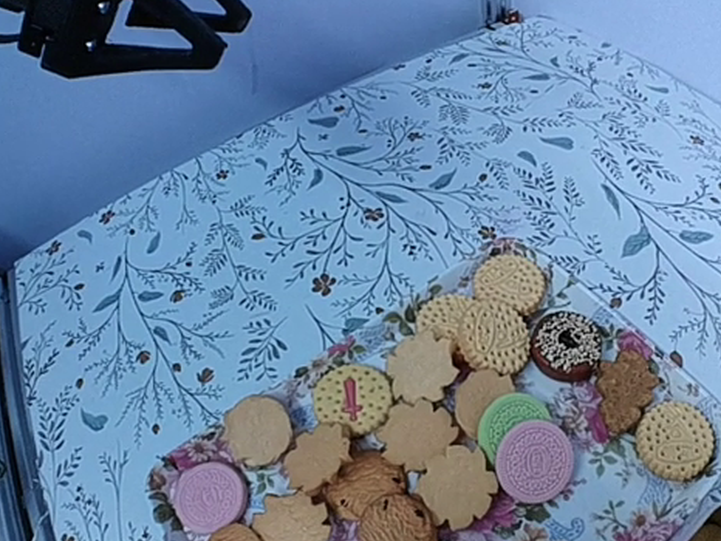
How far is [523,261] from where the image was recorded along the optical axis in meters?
0.340

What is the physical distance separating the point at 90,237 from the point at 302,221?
0.703ft

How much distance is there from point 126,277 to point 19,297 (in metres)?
0.125

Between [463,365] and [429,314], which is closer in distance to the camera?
[463,365]

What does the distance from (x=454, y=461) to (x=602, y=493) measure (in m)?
0.087

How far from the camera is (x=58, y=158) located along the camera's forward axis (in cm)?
49.3

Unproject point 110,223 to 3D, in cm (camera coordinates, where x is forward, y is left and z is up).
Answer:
(46.7, 23.9, 4.8)

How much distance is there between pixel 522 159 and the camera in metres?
0.430

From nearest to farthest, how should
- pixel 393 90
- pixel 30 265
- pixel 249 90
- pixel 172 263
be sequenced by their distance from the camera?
pixel 172 263
pixel 30 265
pixel 393 90
pixel 249 90

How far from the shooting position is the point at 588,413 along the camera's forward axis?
277 millimetres

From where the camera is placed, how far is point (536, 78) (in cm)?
51.5

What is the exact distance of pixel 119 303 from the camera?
395 mm

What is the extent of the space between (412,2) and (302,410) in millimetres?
531

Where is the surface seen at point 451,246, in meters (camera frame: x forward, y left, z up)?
(0.380, -0.066, 0.018)

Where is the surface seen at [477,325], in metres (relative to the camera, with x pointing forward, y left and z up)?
(0.298, -0.067, -0.031)

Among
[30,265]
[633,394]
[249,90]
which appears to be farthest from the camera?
[249,90]

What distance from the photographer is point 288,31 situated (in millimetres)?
553

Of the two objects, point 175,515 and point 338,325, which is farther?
point 338,325

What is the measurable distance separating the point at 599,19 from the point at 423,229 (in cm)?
39.8

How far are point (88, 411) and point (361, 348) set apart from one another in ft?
0.657

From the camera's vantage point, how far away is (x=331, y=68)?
0.616m

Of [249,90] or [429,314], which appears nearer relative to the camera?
[429,314]

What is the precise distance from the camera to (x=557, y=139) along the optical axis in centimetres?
44.2
